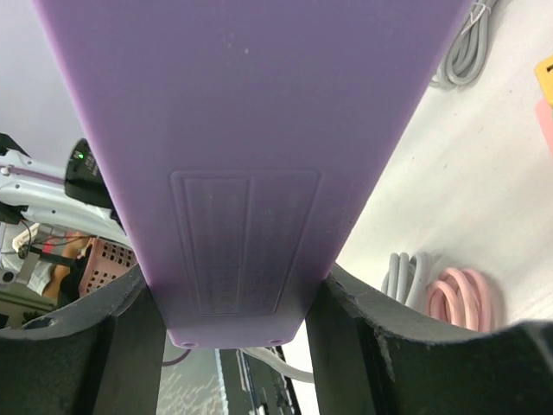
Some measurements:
Question: At what distance from the camera does pixel (x=323, y=157) appear? Report lengths in millimetres. Digits only.
Answer: 68

Question: Give the depth of pixel (x=473, y=126) relative to the camera. Report lengths in millimetres. Digits only.
Answer: 374

Question: So how far away from us is pixel (x=210, y=277) in this picture? Report lengths in millimetres. Digits only.
Answer: 101

Question: Can you tell if pixel (x=14, y=220) is more than 200 mm away from the camera? Return a boolean.
Answer: True

